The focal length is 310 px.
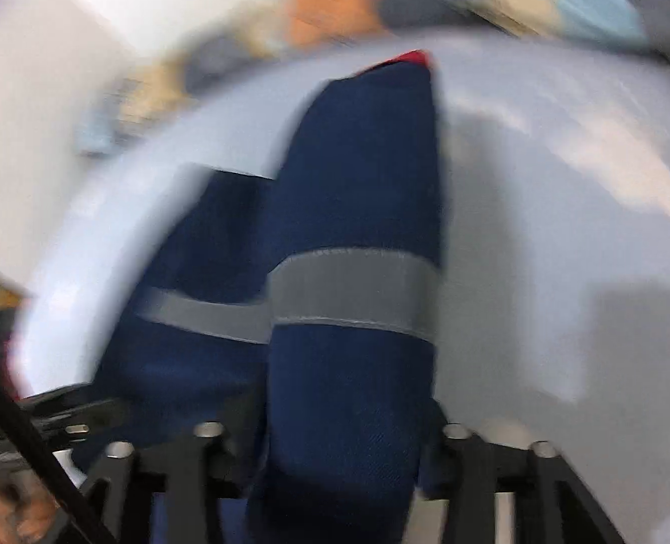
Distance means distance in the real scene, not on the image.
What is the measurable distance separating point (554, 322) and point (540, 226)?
0.204 feet

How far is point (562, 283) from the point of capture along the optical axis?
138 mm

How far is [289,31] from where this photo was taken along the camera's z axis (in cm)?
42.2

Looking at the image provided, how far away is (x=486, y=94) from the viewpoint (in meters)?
0.242

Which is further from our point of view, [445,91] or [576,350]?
[445,91]

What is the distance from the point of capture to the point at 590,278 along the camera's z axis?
5.15 inches

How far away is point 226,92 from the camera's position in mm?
561

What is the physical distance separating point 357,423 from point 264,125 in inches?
15.47

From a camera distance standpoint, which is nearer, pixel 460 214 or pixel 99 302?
pixel 460 214

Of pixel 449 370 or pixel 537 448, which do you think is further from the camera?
pixel 449 370

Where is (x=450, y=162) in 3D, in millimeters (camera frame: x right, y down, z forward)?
(87, -84, 213)

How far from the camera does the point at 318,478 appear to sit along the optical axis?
7.3cm

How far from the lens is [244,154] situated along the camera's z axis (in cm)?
34.9

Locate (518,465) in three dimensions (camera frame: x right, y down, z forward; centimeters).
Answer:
(5.1, 5.2, 6.2)

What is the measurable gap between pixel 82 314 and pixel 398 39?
659 mm

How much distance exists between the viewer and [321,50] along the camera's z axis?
45.2cm

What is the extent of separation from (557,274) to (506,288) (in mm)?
34

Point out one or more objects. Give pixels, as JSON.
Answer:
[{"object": "white wall", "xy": [60, 45]}]
